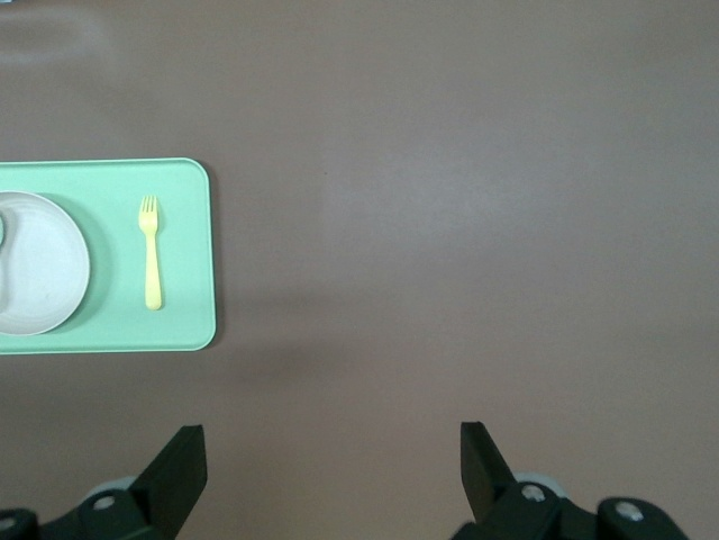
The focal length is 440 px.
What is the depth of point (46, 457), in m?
0.631
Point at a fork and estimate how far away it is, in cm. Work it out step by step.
Location: (151, 254)
Edge pixels: (147, 196), (152, 309)
Span in the image = √((152 − 147)² + (309 − 196)²) = 113 px
Physical span ≈ 15.7 cm
Depth = focal length × physical span / span in the image = 440 × 15.7 / 113 = 61.1 cm
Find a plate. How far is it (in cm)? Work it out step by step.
Location: (45, 263)
Edge pixels: (45, 198), (45, 331)
Span in the image = 331 − 198 = 133 px
Physical span ≈ 18.5 cm
Depth = focal length × physical span / span in the image = 440 × 18.5 / 133 = 61.2 cm
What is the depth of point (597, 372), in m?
0.614
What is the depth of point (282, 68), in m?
0.583
